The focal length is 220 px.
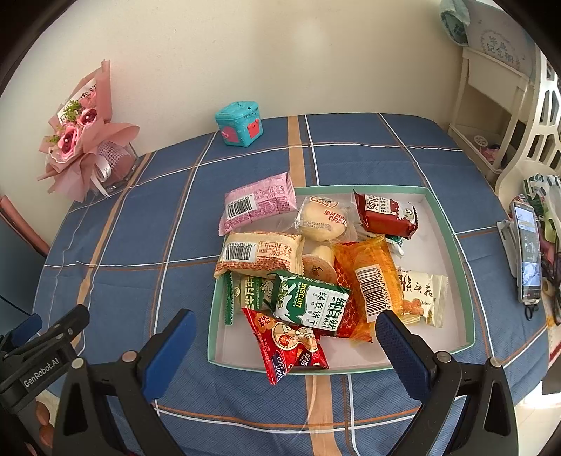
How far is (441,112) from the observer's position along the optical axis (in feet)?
1.374

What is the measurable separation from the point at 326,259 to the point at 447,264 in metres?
0.172

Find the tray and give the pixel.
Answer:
(456, 246)

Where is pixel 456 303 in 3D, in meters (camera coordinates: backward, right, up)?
(-0.196, 0.214, -0.071)

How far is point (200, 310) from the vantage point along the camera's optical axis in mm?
247

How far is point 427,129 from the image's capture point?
410 millimetres

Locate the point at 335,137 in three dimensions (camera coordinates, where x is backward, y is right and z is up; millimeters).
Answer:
(-402, 108, 228)

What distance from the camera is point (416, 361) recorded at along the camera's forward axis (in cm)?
6.1

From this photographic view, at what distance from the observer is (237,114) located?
0.364 meters

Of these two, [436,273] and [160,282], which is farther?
[160,282]

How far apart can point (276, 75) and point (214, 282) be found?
47.0 centimetres

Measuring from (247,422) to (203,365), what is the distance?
83 millimetres

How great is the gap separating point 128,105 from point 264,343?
658 millimetres

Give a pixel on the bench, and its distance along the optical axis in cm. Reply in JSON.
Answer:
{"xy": [245, 403], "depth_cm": 18.1}

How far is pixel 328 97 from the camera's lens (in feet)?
1.438

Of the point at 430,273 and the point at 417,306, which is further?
the point at 430,273

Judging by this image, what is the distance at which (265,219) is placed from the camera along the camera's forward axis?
27.5cm

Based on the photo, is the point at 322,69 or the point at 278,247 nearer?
the point at 278,247

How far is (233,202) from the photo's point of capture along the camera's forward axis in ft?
0.849
